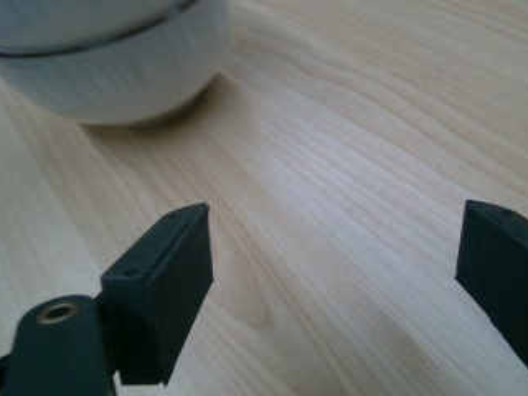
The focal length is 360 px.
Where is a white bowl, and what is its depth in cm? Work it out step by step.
Location: (121, 81)
Edges: (19, 92), (226, 50)
Size in the image = √((226 − 19)² + (92 − 50)²) = 211 px
Physical size ≈ 8.8 cm
Distance from the camera = focal length × physical size ÷ size in the image = 360 × 8.8 ÷ 211 = 15.0 cm
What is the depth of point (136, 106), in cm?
15.7
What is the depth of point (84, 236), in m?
0.157
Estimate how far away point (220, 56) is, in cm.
17.1
